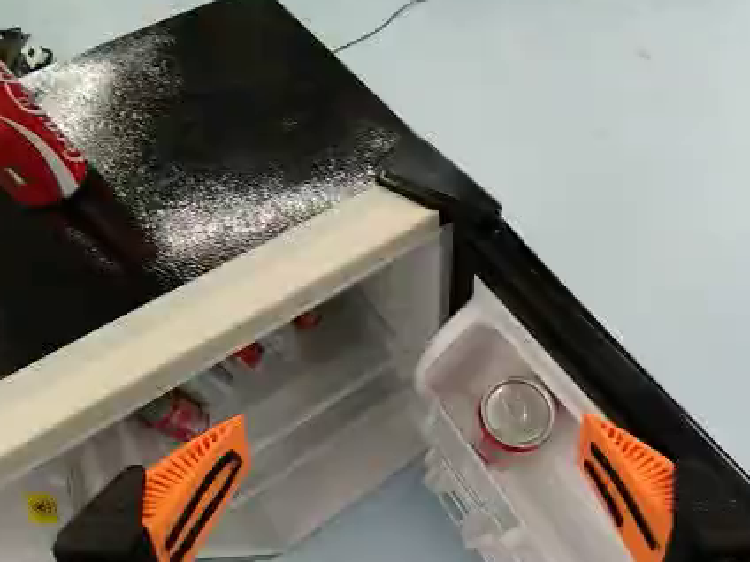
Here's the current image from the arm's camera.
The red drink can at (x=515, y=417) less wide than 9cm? yep
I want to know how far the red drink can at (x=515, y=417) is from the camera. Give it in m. 0.300m
